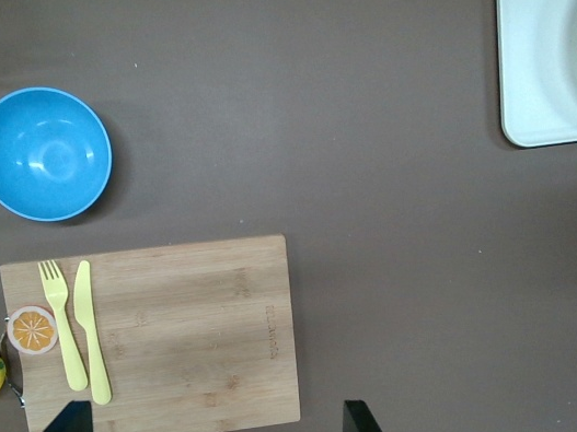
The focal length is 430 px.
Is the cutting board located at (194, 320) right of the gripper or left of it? Should be left.
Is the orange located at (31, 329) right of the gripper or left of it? Should be left.
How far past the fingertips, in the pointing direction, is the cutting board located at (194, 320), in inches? Estimated 13.3in.
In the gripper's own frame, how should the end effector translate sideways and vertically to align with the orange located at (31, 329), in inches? You'd move 9.3in left and 2.3in down.
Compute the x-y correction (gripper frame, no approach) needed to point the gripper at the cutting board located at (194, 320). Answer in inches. It's 2.0in left and 2.1in down.
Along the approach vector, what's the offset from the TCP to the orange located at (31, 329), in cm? Close to 31.6cm.
